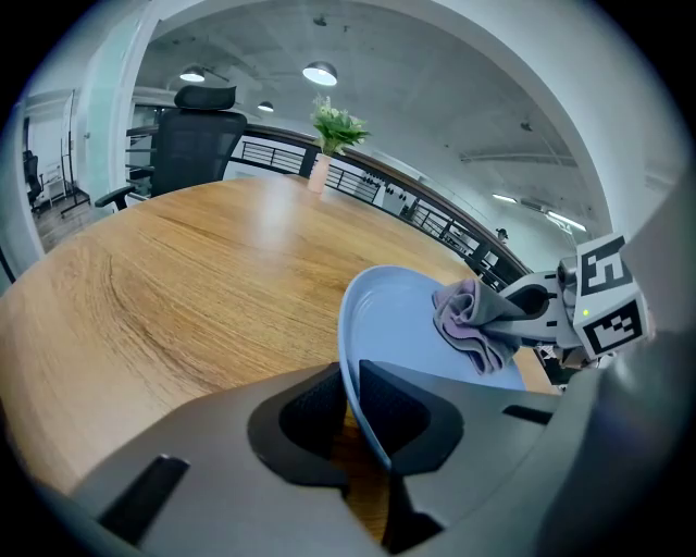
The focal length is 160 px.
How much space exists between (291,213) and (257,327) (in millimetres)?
250

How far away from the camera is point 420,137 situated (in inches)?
142.31

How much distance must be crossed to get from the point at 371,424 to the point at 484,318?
0.180 metres

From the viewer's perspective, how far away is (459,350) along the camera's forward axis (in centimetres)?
15.6

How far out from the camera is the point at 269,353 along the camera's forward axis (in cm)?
9.8

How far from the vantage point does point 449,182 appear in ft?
14.253

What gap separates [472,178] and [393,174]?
5.580 m

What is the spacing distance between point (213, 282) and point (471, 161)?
20.514 feet

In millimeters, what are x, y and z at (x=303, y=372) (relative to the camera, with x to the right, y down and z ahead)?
(-26, 55, 88)

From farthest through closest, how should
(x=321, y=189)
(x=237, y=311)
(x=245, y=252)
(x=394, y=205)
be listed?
(x=394, y=205) → (x=321, y=189) → (x=245, y=252) → (x=237, y=311)

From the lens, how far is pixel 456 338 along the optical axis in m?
0.160

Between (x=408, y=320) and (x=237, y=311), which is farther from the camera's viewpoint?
(x=408, y=320)

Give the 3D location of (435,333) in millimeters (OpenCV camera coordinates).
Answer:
(99, 60, 167)

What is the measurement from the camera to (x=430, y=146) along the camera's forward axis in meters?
3.729

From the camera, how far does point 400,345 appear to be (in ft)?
0.475

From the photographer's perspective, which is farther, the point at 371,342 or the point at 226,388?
the point at 371,342

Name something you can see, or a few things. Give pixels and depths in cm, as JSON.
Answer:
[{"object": "cloth", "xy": [469, 323], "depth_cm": 16.6}]

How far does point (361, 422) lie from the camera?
0.273ft
